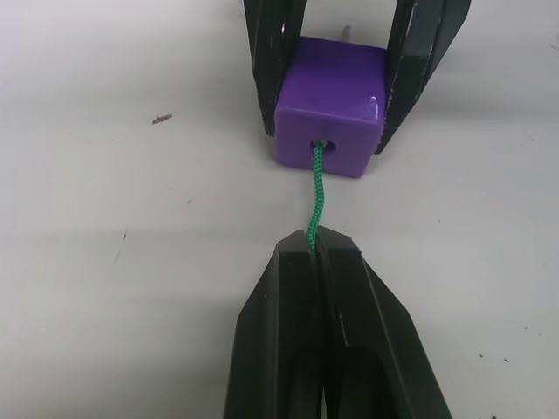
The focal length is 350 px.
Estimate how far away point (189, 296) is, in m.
0.096
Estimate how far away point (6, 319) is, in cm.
9.6
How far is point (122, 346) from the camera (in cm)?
9.1
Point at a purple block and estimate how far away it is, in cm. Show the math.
Location: (333, 96)
Opposite edges: (280, 98), (383, 115)
Size in the image = √((383 − 280)² + (115 − 98)²) = 104 px
Real size ≈ 2.8 cm
Depth = focal length × real size / size in the image = 350 × 2.8 / 104 = 9.4 cm
